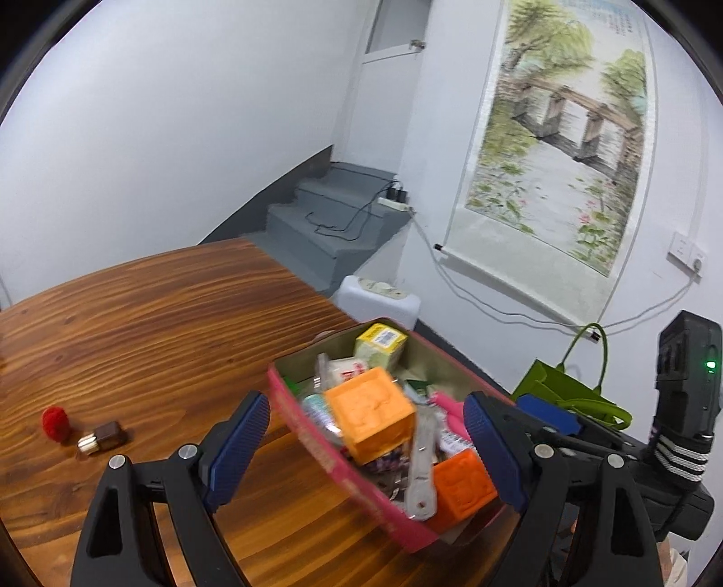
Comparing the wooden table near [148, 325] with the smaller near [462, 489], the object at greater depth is the wooden table.
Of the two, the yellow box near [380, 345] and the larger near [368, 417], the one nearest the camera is the larger.
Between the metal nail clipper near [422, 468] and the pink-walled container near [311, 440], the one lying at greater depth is the pink-walled container.
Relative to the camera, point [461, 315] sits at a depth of 126 cm.
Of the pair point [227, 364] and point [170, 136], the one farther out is point [170, 136].
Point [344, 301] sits 79 cm from the camera.
